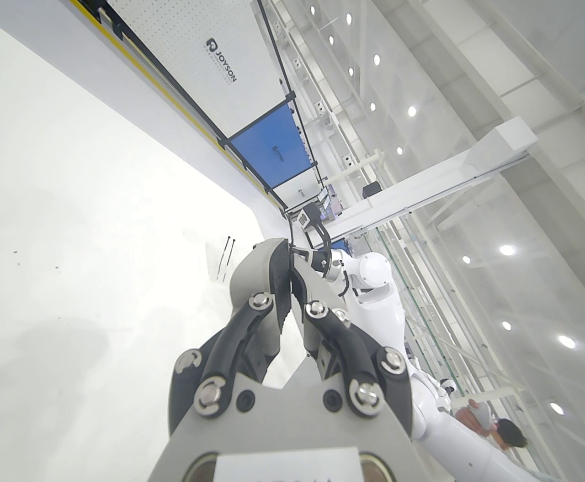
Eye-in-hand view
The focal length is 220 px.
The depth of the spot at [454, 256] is 4.7 m.
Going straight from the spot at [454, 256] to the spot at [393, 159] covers 2.7 m.
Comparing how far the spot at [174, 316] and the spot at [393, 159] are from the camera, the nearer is the spot at [174, 316].
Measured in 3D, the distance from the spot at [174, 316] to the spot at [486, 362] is 6.0 m.
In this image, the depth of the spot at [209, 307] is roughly 0.4 m.
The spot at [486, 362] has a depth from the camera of 4.1 m.
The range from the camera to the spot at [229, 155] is 2.5 m.
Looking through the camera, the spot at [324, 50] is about 5.4 m away.
